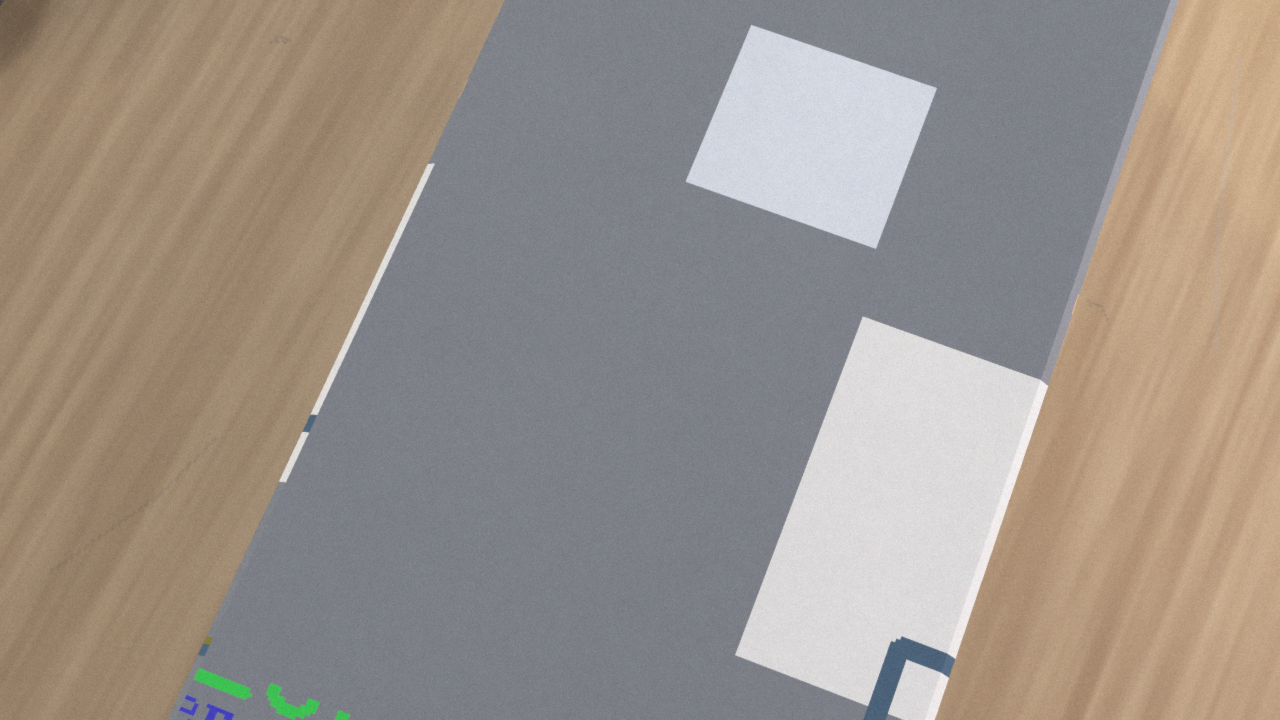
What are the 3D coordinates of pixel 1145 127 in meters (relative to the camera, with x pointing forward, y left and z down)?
(0.433, -0.112, -0.051)

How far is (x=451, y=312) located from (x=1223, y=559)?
0.270 metres

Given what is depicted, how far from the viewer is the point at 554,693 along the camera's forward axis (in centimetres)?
16.1

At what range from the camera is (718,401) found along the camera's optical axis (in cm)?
16.9

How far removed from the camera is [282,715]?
160mm

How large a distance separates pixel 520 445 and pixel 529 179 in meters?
0.025

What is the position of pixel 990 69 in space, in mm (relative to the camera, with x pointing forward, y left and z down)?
(179, -32, -27)

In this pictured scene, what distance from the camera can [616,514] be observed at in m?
0.166

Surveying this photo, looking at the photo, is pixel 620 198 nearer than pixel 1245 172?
Yes

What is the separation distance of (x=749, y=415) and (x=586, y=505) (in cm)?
1.6

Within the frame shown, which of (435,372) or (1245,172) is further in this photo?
(1245,172)

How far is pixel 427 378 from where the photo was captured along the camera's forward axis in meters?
0.170

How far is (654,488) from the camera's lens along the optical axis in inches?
6.55

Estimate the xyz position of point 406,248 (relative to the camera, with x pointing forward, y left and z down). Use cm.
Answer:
(17.4, 2.1, -1.0)

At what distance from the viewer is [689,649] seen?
0.162m

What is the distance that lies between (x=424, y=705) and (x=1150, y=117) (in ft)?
1.030

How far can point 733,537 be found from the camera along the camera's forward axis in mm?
165

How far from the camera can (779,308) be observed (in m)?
0.172
